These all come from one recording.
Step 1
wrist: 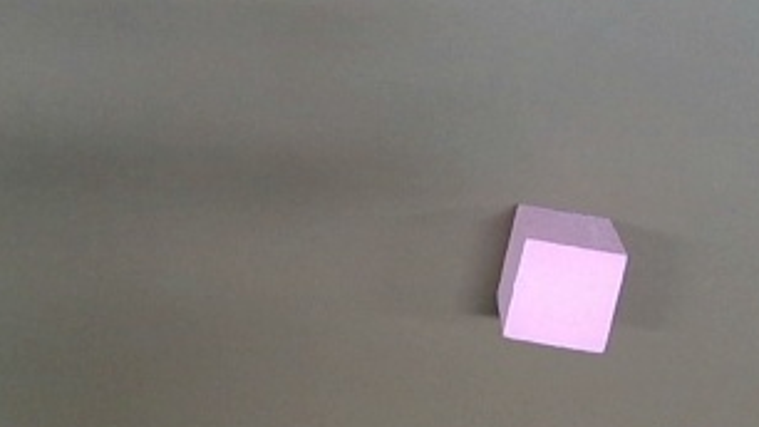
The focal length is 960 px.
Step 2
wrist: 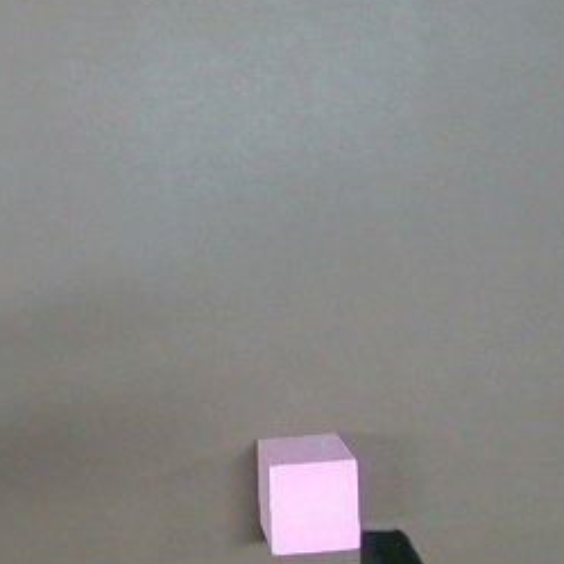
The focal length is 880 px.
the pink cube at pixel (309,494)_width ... 7cm
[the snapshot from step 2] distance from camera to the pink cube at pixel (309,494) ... 58cm
